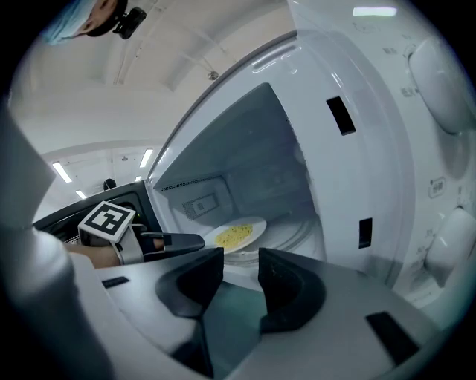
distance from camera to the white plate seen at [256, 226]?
0.232 meters

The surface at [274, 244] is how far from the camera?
0.173 meters

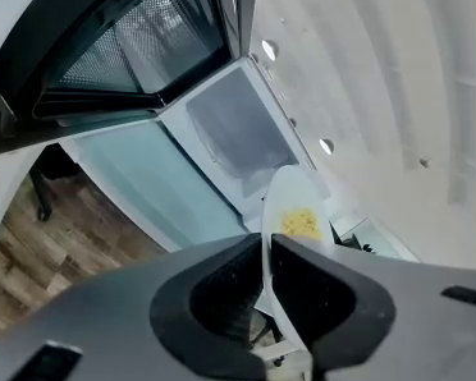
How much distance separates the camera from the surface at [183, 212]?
0.374 meters

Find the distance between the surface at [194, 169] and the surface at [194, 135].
0.089 meters

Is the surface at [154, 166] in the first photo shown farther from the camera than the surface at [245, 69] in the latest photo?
nope

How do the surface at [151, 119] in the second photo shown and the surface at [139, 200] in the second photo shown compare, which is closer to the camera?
the surface at [139, 200] in the second photo shown

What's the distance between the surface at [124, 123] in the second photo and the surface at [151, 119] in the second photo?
0.098 meters

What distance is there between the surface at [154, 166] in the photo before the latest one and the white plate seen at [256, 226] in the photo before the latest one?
0.243 meters

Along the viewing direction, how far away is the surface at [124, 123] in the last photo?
0.312 meters

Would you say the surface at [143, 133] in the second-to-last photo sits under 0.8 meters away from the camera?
nope

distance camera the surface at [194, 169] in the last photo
0.495 meters

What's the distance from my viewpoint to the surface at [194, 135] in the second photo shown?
0.445 meters

